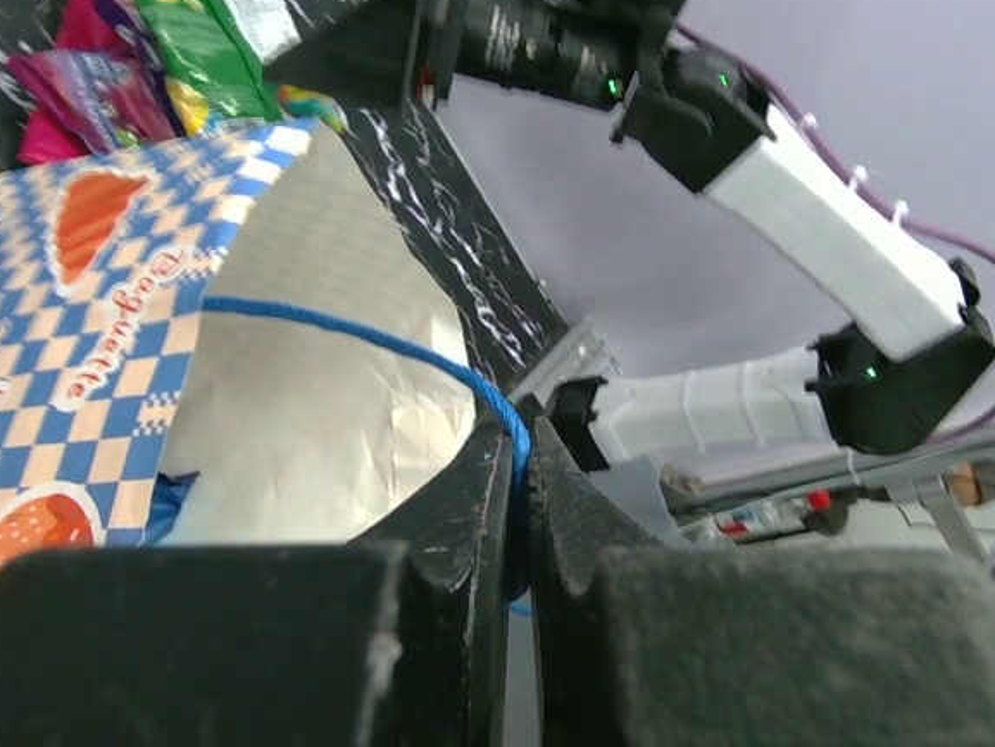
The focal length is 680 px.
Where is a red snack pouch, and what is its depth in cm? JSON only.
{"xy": [97, 92], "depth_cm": 45.6}
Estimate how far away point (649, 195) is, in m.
0.803
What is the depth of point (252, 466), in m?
0.417
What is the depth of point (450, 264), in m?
0.759
